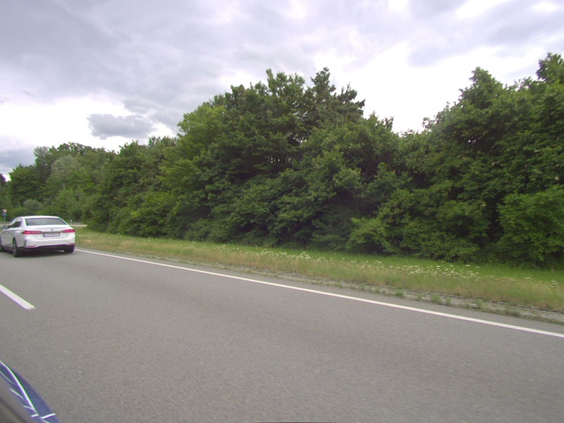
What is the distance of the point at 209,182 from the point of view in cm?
2870

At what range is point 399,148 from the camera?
16990 millimetres

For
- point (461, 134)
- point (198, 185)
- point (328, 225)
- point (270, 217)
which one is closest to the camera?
point (461, 134)

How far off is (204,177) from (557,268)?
73.8 feet

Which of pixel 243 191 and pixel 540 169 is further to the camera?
pixel 243 191

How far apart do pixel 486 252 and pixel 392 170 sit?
6.54 metres

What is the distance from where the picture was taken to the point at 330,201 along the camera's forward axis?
19592mm

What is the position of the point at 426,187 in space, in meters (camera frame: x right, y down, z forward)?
(7.21, -1.17, 17.24)

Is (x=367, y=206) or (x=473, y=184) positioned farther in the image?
(x=367, y=206)

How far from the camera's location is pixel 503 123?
1300 centimetres

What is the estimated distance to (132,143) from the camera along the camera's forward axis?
150ft

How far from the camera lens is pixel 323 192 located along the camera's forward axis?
20119 mm

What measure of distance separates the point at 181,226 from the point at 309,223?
44.8 ft

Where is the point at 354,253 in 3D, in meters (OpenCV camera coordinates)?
(3.66, 2.10, 17.70)

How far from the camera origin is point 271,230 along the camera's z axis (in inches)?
864

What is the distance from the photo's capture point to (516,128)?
1330 cm

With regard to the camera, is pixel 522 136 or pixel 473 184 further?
pixel 473 184

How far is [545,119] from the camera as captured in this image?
1271cm

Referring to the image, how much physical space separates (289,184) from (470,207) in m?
11.3

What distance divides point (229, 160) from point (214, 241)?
645 cm

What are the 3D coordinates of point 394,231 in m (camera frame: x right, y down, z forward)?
(5.22, 0.90, 16.07)

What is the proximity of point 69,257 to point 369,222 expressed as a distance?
12464 millimetres

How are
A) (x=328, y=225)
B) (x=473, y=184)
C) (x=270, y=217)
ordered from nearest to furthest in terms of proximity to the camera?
(x=473, y=184) < (x=328, y=225) < (x=270, y=217)
